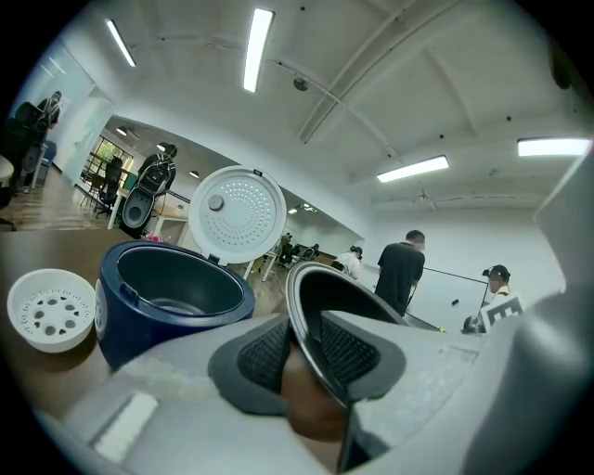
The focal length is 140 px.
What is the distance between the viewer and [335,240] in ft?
15.48

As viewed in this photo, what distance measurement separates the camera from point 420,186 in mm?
2030

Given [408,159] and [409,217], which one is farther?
[409,217]

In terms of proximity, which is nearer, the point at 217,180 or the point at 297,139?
the point at 217,180

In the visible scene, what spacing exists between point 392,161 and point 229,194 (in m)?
3.08

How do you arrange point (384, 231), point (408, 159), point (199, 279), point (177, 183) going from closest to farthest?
point (199, 279) < point (408, 159) < point (384, 231) < point (177, 183)

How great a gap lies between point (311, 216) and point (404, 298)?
479.9cm

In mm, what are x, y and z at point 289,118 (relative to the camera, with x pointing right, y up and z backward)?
(-267, 2638, -2391)

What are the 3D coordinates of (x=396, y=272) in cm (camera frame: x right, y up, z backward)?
(88.1, -28.0, -114.0)

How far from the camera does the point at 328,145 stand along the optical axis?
2714 millimetres

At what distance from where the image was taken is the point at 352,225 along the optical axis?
11.411 feet

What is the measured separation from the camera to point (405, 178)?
2.32 m

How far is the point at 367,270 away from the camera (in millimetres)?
3308

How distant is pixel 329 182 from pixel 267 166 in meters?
1.47

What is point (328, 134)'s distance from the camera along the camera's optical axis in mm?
2404

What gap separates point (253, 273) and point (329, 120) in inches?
147.56

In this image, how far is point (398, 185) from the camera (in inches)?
102.25

